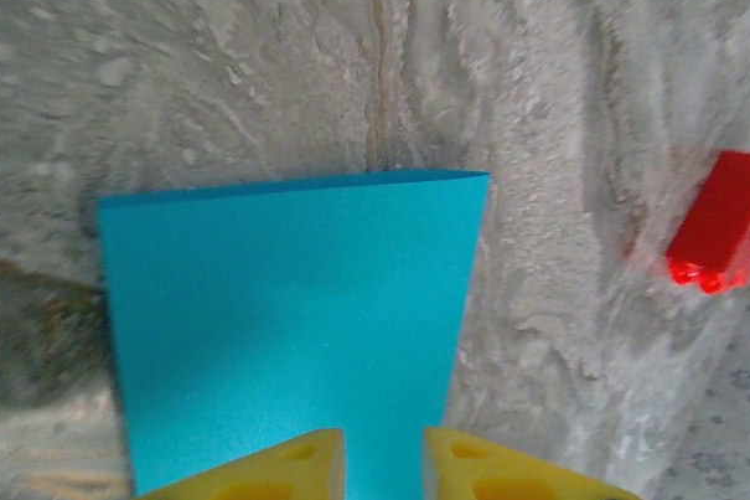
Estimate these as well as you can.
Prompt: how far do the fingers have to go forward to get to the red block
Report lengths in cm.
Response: Around 18.7 centimeters forward.

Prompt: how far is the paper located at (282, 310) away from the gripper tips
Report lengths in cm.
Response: That's about 3.5 centimeters.

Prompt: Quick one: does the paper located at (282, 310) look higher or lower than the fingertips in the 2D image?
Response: The paper located at (282, 310) is higher in the 2D image.

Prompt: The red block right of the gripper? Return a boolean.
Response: True

